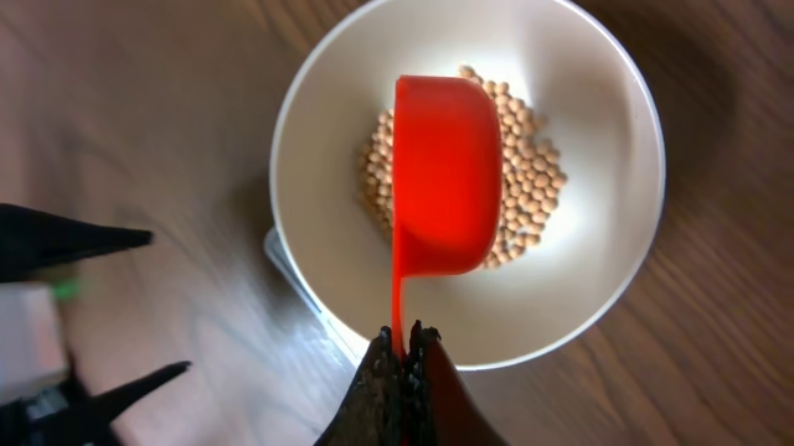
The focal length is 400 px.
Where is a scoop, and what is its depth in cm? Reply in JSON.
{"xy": [448, 136], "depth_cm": 9.4}
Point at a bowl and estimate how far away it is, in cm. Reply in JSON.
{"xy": [505, 311], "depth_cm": 19.9}
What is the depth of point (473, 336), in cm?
19.2
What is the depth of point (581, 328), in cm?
15.9
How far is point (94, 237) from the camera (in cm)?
23.2
